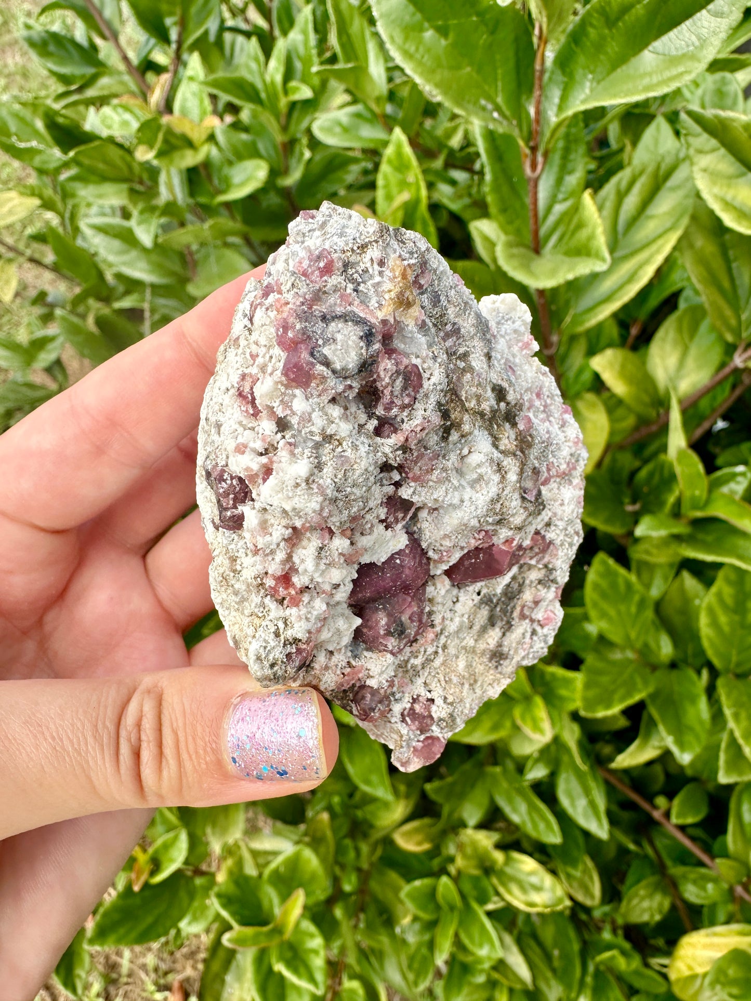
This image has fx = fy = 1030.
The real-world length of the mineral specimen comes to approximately 8.1 cm.
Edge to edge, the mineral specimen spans 5.6 cm.
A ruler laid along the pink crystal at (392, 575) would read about 1.3 cm.
